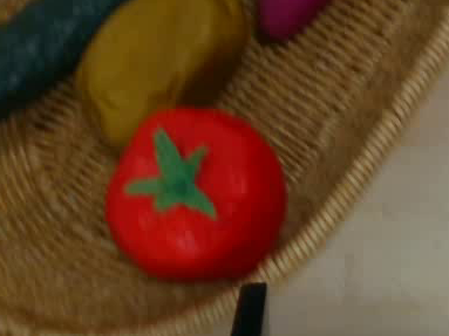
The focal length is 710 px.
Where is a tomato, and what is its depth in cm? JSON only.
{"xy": [196, 192], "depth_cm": 27.6}
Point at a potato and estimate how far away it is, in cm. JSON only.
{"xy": [161, 52], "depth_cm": 29.9}
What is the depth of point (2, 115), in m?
0.312
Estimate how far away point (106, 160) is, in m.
0.342
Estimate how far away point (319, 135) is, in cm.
32.0
